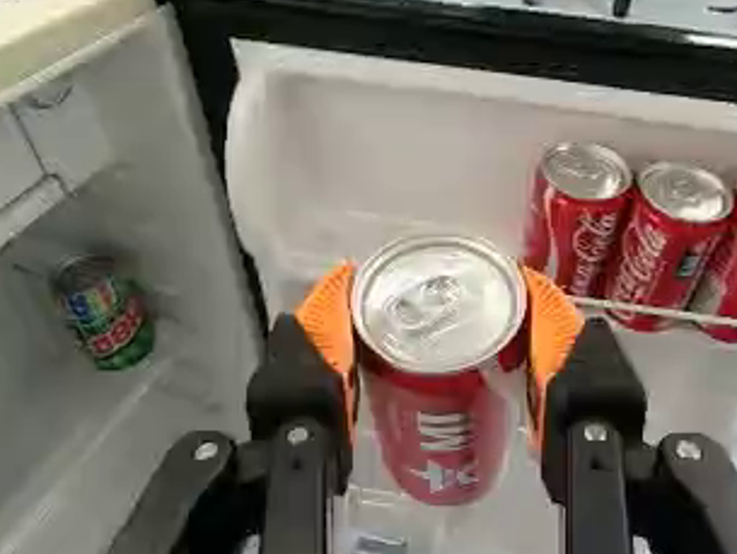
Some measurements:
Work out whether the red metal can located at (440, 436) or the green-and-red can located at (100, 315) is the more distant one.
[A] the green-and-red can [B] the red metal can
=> A
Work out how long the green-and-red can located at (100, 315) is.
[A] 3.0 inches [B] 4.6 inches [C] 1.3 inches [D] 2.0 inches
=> B
